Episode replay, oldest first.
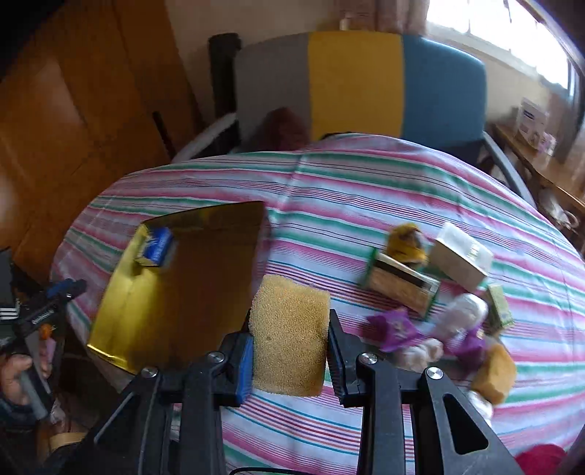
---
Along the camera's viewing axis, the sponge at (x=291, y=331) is 9.4cm out.
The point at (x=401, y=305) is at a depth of 27.0cm.
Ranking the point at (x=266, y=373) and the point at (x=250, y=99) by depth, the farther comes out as the point at (x=250, y=99).
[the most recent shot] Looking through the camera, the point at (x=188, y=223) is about 39.4cm away.
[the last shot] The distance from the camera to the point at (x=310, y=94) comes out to 75.7cm.
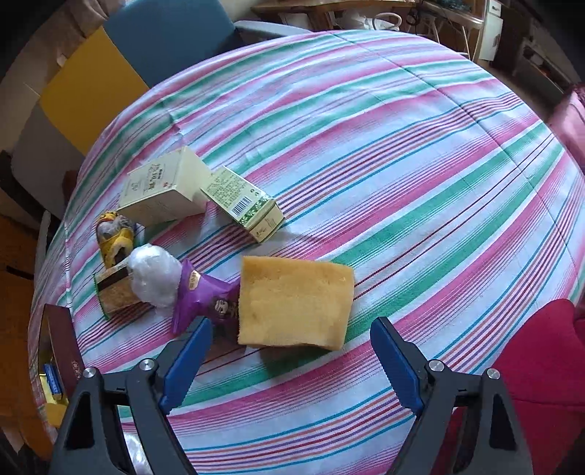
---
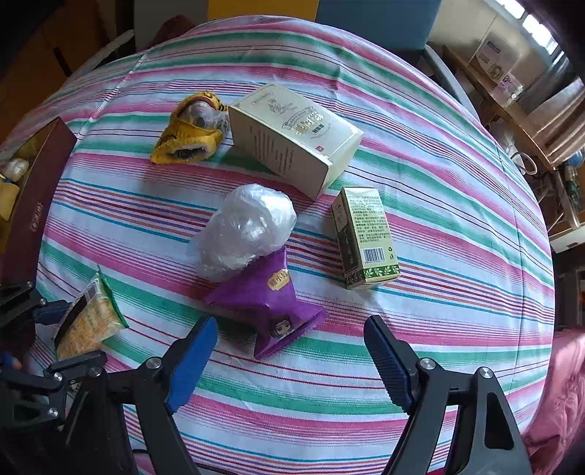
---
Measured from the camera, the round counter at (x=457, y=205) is 20.3cm away.
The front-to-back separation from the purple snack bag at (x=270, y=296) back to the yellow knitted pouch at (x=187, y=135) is 2.4cm.
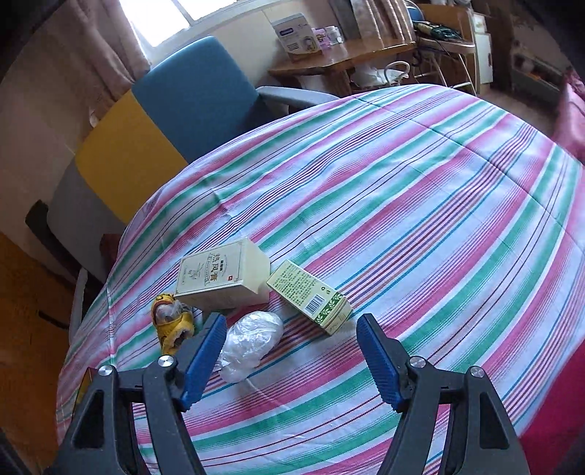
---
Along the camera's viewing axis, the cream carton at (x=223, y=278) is 20.3cm out.
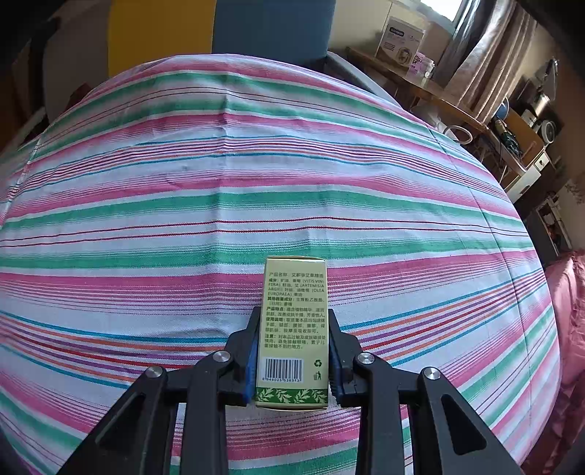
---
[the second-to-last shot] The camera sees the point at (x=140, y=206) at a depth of 74.9cm.
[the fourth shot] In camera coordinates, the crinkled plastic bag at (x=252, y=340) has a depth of 17.2cm.
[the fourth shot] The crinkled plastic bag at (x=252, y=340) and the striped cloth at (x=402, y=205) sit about 20.0cm from each other.
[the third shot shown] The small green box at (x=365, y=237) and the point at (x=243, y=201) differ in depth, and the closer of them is the point at (x=243, y=201).
